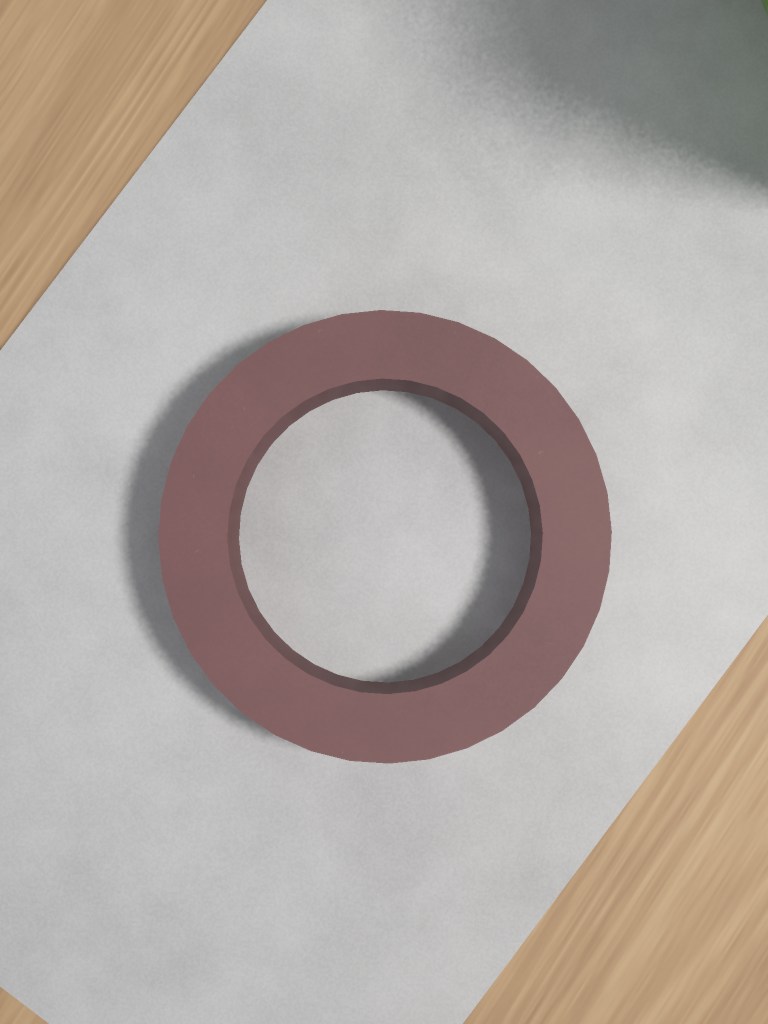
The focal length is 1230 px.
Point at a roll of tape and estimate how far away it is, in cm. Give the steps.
Pixel: (314, 690)
Edges: (284, 334), (486, 738)
Span in the image = √((486 − 284)² + (738 − 334)²) = 452 px
Physical span ≈ 10.9 cm
Distance = focal length × physical span / span in the image = 1230 × 10.9 / 452 = 29.7 cm
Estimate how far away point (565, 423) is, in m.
0.30
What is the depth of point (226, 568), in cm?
29.7
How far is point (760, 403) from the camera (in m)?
0.32
